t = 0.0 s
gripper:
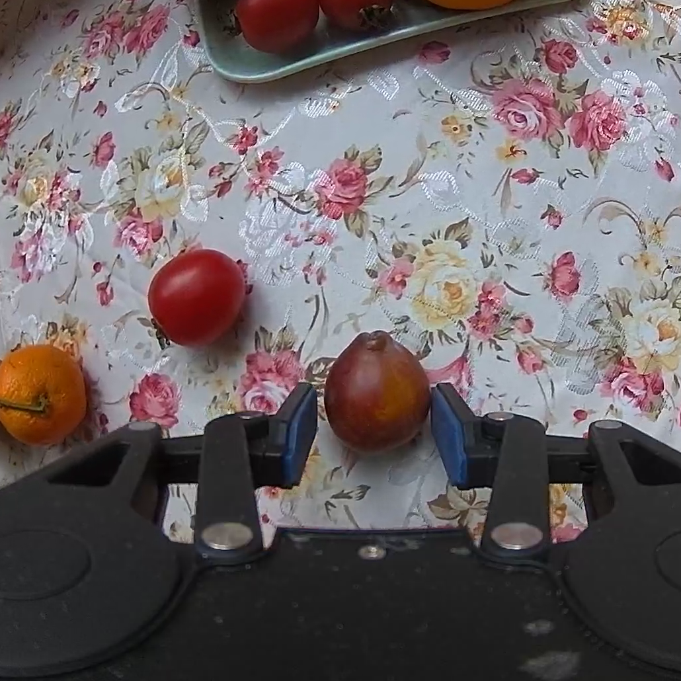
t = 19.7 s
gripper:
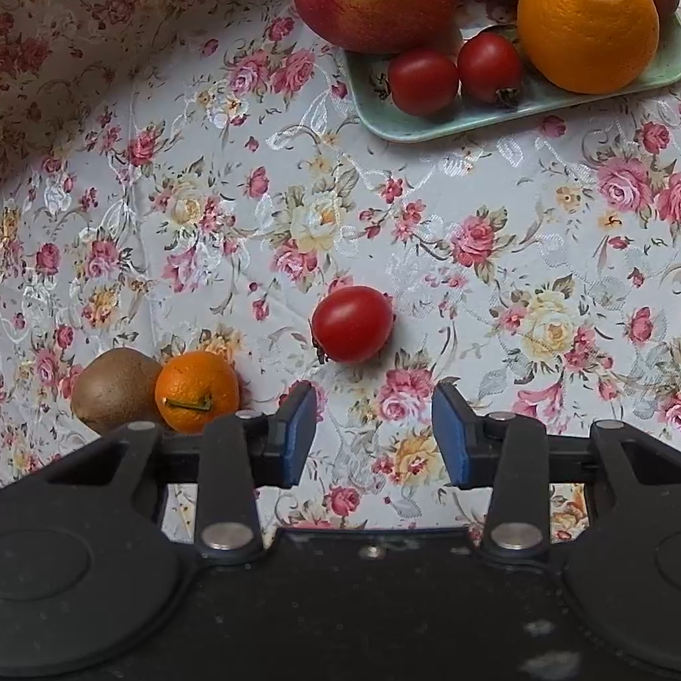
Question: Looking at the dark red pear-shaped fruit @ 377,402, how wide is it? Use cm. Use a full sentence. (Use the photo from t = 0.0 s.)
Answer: The breadth of the dark red pear-shaped fruit @ 377,402 is about 3.5 cm.

